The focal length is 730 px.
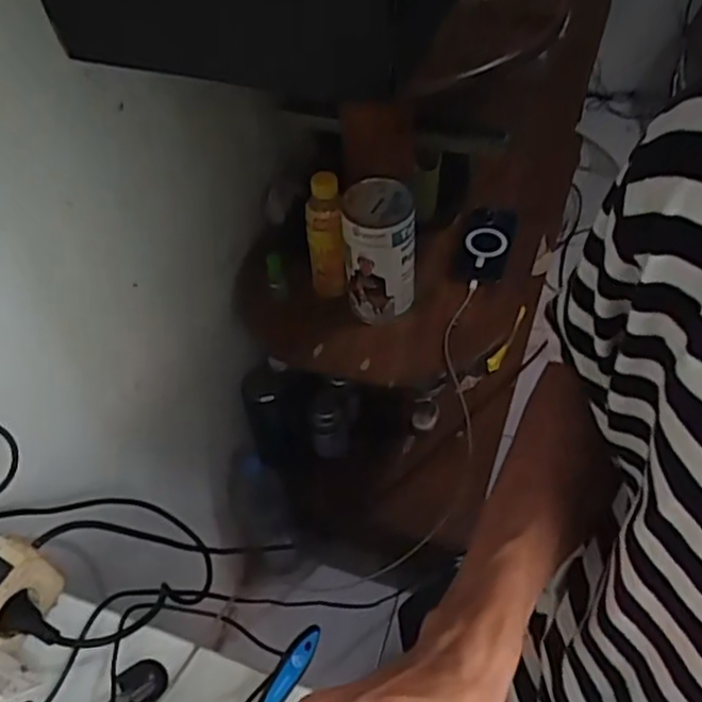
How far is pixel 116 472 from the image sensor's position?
1.074m

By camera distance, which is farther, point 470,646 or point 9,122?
point 9,122

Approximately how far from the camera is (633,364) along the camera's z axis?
335 mm

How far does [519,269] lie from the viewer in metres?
1.015

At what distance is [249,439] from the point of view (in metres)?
1.152

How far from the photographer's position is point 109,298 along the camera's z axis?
3.071ft

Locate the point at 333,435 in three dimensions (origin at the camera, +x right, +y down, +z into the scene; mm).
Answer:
(-29, 139, 1202)

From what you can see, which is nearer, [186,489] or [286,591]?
[186,489]

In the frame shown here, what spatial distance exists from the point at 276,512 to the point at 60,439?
15.15 inches

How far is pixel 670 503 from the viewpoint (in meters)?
0.304

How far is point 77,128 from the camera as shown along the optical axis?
2.532 feet

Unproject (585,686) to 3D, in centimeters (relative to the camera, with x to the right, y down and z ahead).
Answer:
(13.7, 19.5, 42.4)

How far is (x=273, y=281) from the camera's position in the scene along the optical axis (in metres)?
0.976

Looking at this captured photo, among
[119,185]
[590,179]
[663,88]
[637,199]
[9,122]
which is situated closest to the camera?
[637,199]

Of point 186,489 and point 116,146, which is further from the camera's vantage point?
point 186,489

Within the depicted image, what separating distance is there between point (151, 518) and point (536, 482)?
53.1cm

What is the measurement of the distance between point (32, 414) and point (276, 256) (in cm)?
39.0

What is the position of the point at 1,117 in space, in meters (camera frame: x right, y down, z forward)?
(-0.353, -0.236, 0.736)

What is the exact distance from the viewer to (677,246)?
0.277 meters

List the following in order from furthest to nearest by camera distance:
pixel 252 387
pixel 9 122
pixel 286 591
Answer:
pixel 286 591, pixel 252 387, pixel 9 122

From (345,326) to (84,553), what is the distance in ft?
1.443

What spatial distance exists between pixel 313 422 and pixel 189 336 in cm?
26.4

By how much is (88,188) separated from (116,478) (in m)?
0.440
